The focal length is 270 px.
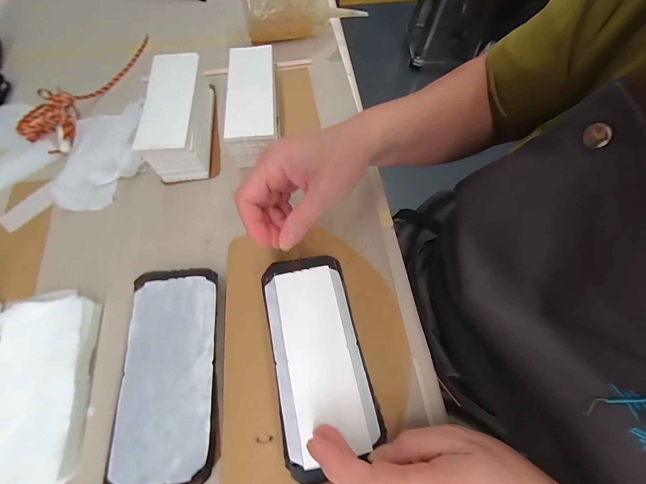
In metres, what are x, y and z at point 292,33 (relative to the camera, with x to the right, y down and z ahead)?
(-0.047, -0.316, 0.412)

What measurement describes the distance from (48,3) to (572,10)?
2.570 feet

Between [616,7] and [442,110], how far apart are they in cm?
11.4

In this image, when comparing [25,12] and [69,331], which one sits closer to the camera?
[69,331]

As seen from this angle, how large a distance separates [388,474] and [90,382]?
25.4 centimetres

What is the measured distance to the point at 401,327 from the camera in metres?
0.255

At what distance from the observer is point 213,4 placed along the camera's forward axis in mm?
466

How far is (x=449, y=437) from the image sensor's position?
181mm

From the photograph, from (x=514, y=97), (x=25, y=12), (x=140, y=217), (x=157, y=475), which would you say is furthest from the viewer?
(x=25, y=12)

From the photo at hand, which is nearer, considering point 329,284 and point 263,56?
point 329,284

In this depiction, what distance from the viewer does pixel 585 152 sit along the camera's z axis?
0.166 meters

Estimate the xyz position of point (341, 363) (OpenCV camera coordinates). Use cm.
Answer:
(1.5, 10.0, 22.4)

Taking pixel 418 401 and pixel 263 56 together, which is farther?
pixel 263 56

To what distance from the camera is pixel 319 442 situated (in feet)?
0.587

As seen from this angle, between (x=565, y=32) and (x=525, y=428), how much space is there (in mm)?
302

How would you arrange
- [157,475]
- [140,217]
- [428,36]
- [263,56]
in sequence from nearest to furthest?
[157,475] < [140,217] < [263,56] < [428,36]

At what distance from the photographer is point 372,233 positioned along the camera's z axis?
291 mm

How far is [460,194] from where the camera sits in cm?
25.8

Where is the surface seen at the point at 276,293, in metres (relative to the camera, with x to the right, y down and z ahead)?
(-0.042, 0.047, 0.249)

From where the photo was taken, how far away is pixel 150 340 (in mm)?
229

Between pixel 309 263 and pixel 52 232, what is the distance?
0.279 metres

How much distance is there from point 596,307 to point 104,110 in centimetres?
54.5

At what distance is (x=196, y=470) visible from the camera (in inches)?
7.48
